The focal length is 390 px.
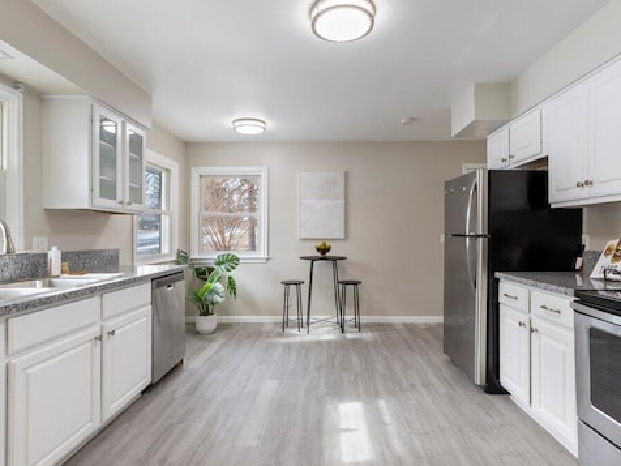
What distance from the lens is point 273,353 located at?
12.8 feet

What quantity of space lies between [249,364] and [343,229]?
2311mm

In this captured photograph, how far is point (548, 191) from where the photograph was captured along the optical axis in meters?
2.73

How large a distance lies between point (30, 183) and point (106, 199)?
1.50 ft

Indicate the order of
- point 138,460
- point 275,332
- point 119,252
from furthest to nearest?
point 275,332 > point 119,252 > point 138,460

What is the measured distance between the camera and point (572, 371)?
1.97 m

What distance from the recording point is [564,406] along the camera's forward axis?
6.69 feet

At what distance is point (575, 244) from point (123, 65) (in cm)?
364

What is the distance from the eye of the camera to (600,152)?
7.07ft

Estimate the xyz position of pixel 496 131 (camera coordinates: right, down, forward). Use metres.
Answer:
(1.68, -0.92, 3.46)

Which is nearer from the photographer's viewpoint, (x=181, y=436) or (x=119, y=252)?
(x=181, y=436)

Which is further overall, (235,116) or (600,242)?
(235,116)

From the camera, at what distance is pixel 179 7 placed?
2.22 meters

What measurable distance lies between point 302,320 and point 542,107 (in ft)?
11.7

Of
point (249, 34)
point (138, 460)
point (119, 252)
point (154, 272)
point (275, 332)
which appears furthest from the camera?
point (275, 332)

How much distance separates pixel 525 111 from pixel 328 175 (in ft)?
8.73

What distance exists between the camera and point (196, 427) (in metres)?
2.40

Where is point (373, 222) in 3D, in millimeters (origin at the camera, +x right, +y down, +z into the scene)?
(860, -137, 5209)

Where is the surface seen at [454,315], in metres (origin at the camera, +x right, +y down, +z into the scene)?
(1.24, 0.70, 3.27)

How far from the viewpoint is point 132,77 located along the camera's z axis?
10.6ft

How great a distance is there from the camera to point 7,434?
1583 mm

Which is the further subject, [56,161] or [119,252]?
[119,252]

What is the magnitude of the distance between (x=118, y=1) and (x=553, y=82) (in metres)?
2.79
